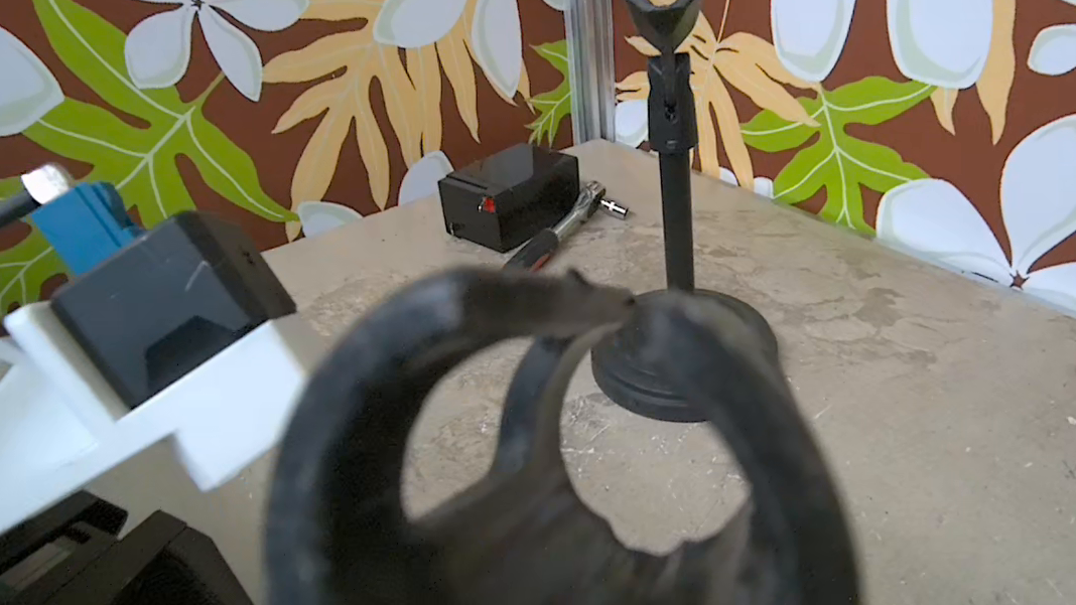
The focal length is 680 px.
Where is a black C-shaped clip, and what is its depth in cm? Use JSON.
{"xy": [663, 22], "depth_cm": 30.0}
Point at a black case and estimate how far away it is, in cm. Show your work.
Location: (509, 194)
Opposite edges: (445, 225), (579, 170)
Size in pixels = √((579 - 445)² + (225 - 170)²) = 145 px
Actual size ≈ 12.2 cm
Depth = focal length × actual size / size in pixels = 680 × 12.2 / 145 = 57.2 cm
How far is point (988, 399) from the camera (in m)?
0.376
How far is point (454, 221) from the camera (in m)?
0.571
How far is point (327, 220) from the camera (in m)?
0.660
